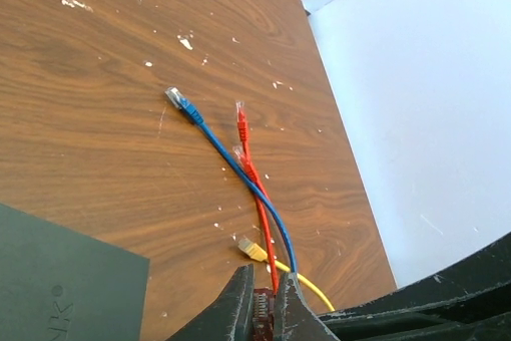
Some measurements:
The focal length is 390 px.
Moving forward 23 inches along where it's aimed, does the hand stay short of the blue plug @ (177, 97)? (yes/no)
No.
What distance along the pointing axis separates the jaws from the yellow plug @ (251, 248) in inches? No need to be exact.
About 6 inches.
Which side of the fingers is the yellow plug @ (251, 248) on, and how far over in inches? No need to be exact.
1 inch left.
In which direction and by how much should the end effector translate sideways to align with the blue plug @ (177, 97) in inches? No need to be exact.
4 inches left.
